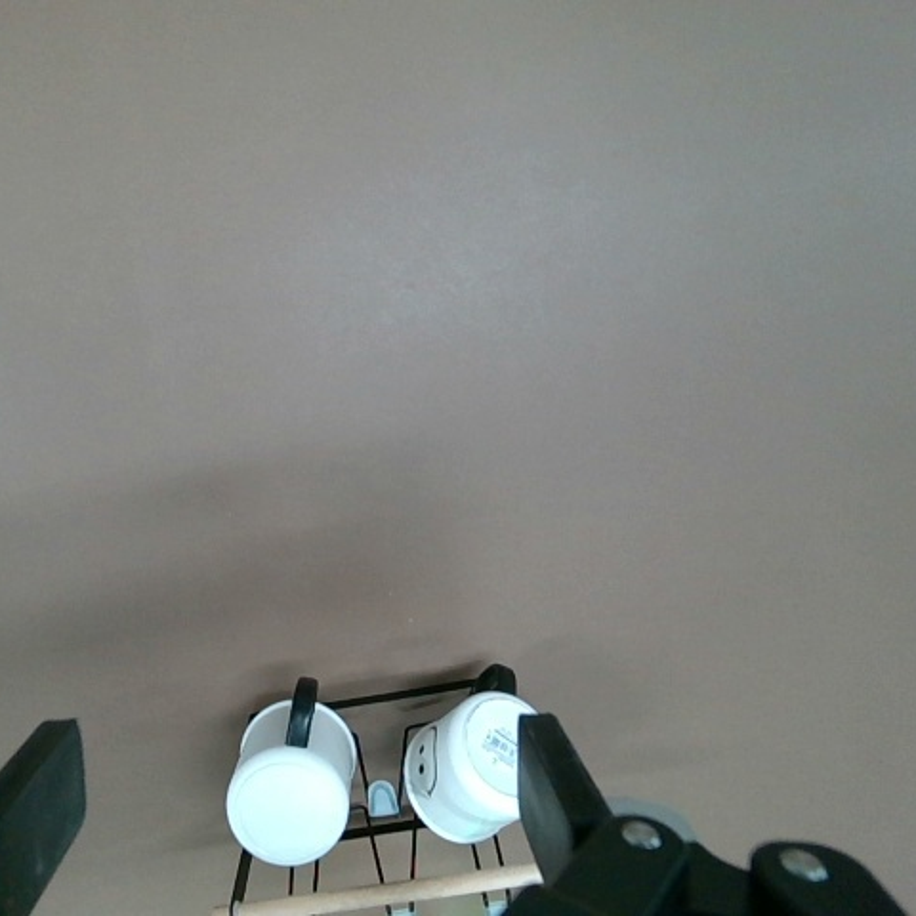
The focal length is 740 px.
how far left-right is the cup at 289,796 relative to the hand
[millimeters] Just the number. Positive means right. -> -29
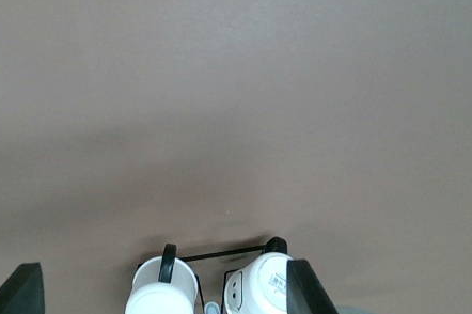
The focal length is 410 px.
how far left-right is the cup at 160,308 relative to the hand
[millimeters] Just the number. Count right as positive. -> -27
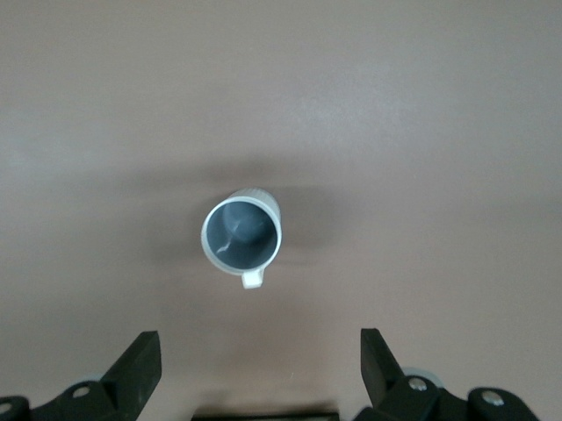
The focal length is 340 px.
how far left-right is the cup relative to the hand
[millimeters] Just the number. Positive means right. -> -42
